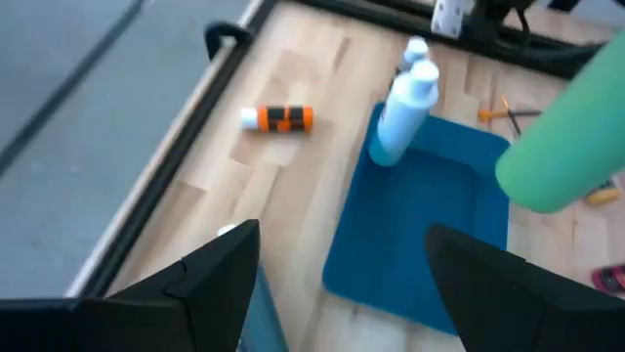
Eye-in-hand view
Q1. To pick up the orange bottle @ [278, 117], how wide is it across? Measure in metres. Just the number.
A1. 0.036

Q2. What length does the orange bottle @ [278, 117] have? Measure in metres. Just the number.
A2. 0.099

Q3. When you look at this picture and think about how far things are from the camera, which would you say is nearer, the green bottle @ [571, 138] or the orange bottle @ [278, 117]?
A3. green bottle

